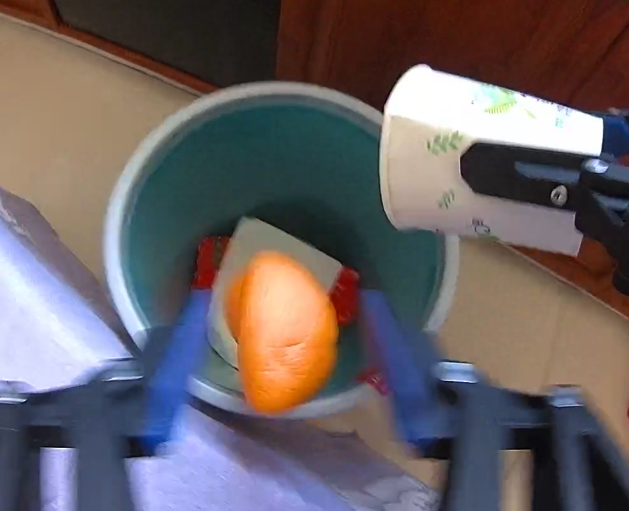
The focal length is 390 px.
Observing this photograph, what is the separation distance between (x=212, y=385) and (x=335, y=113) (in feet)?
0.694

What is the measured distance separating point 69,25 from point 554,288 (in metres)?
1.260

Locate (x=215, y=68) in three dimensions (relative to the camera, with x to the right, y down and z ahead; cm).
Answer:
(-17.2, -32.5, 61.3)

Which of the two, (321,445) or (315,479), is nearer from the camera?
(315,479)

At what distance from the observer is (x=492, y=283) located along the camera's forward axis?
28.62 inches

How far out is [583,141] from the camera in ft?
0.347

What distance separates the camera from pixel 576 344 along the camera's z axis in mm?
714

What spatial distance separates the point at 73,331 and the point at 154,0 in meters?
0.588

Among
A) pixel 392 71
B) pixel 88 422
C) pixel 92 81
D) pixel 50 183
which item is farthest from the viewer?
pixel 92 81

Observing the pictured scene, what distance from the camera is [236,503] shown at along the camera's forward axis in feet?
0.475

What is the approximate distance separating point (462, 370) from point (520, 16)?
0.386 metres

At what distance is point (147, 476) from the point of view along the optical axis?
0.142 m

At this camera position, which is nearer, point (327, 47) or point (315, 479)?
point (315, 479)

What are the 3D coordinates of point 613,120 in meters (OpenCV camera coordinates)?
(0.126, -0.049, 0.120)

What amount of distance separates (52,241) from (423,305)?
38.5 cm

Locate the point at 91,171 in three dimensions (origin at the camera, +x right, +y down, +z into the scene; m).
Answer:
(-0.449, -0.158, 0.684)

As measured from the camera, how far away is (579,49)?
296 millimetres

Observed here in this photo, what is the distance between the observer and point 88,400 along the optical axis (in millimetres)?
66

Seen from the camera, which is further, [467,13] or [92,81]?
[92,81]

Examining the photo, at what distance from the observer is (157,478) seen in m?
0.143

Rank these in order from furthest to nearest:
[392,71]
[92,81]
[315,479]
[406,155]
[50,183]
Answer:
1. [92,81]
2. [50,183]
3. [392,71]
4. [315,479]
5. [406,155]

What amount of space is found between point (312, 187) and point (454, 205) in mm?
256

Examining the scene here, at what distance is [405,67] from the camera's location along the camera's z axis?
439mm
